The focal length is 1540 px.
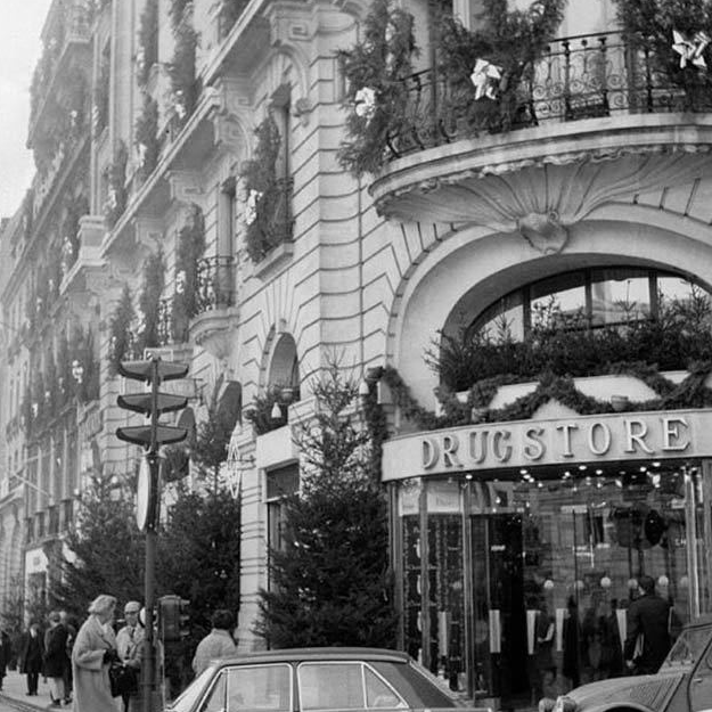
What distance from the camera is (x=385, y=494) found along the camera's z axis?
23478 mm

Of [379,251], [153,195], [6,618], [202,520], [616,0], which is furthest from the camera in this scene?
[6,618]

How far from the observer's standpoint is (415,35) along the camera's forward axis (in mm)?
23984

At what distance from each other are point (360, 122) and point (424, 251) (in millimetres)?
2176

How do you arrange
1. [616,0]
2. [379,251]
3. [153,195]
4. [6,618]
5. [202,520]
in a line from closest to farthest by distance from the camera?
[616,0], [379,251], [202,520], [153,195], [6,618]

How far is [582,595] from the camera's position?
21206 mm

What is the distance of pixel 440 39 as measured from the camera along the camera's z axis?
22.2 meters

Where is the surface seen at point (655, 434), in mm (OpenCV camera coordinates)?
(3977, 1043, 20431)

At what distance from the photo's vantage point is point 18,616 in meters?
50.5

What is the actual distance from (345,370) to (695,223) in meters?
6.66

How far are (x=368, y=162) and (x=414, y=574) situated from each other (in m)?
6.16

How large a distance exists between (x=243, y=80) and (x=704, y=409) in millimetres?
13916

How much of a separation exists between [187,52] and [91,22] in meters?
18.6

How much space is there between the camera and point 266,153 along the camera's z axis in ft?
93.4

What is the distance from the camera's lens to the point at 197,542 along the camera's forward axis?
2957 cm

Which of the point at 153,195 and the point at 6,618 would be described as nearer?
the point at 153,195

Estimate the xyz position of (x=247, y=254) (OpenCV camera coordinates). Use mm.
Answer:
(-2085, -1955, 29723)

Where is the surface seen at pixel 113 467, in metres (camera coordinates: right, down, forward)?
(-6.81, 3.13, 43.58)

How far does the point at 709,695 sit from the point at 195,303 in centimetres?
2070

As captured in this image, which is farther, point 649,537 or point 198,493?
point 198,493

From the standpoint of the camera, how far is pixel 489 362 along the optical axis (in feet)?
74.3

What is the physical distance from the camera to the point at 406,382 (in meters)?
23.9

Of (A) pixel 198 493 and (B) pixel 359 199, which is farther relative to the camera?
(A) pixel 198 493
